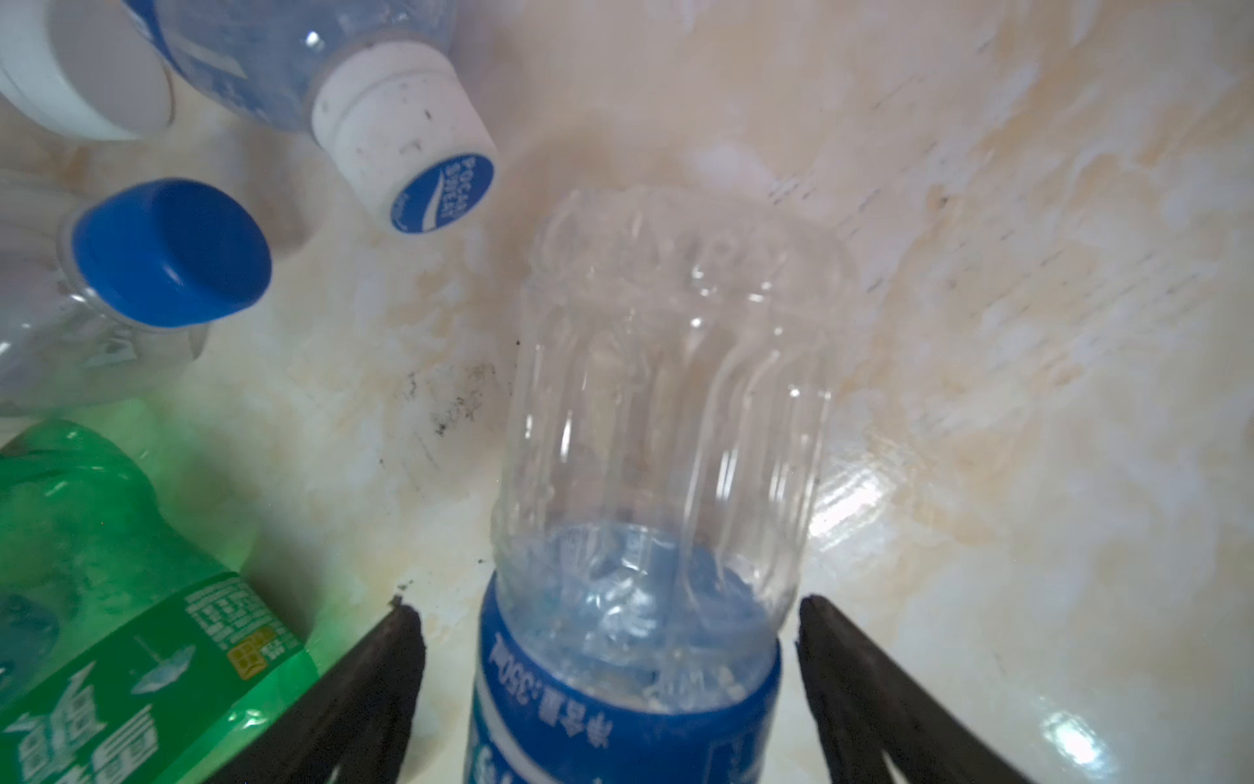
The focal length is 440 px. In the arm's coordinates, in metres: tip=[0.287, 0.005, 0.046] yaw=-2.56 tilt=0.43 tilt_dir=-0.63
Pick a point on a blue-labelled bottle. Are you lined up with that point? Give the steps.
Blue-labelled bottle: at (333, 69)
Going straight down, the gripper lands at: (603, 623)
Offset right in the picture ≈ -0.050 m
Offset up in the picture ≈ 0.105 m
Picture right, in the arm's axes = (cos(yaw), sin(yaw)) = (cos(-2.56), sin(-2.56)) = (-0.836, -0.549)
Picture up, in the arm's axes = (-sin(yaw), cos(yaw)) = (0.549, -0.836)
Move = offset right × picture right + offset up × picture up = -0.050 × (-0.836, -0.549) + 0.105 × (0.549, -0.836) = (0.099, -0.060) m
Target = tip + move = (0.287, 0.005) + (0.099, -0.060) = (0.386, -0.055) m
Distance to move = √(0.099² + (-0.060)²) = 0.116 m
Lined up (within 0.02 m)? 0.116 ≥ 0.02, so no
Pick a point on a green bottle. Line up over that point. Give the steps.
Green bottle: at (154, 668)
Going straight down, the gripper lands at: (603, 623)
Offset right in the picture ≈ -0.112 m
Offset up in the picture ≈ -0.019 m
Picture right, in the arm's axes = (cos(yaw), sin(yaw)) = (cos(-2.56), sin(-2.56)) = (-0.836, -0.549)
Picture up, in the arm's axes = (-sin(yaw), cos(yaw)) = (0.549, -0.836)
Move = offset right × picture right + offset up × picture up = -0.112 × (-0.836, -0.549) + (-0.019) × (0.549, -0.836) = (0.083, 0.077) m
Target = tip + move = (0.287, 0.005) + (0.083, 0.077) = (0.370, 0.082) m
Distance to move = √(0.083² + 0.077²) = 0.113 m
Lined up before moving (within 0.02 m)? 0.113 ≥ 0.02, so no
